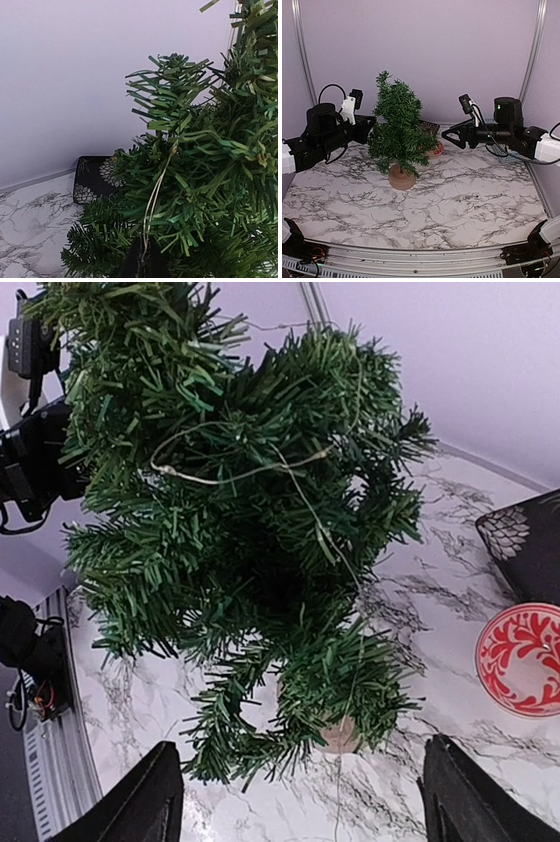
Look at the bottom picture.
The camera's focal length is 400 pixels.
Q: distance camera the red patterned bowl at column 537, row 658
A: Somewhere near 32.7 centimetres.
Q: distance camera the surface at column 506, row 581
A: Somewhere near 39.3 centimetres.
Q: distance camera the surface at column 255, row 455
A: Somewhere near 14.6 centimetres.
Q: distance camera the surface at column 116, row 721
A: Somewhere near 47.1 centimetres.
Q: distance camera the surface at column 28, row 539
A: Somewhere near 67.7 centimetres.
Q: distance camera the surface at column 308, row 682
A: Somewhere near 16.2 centimetres.
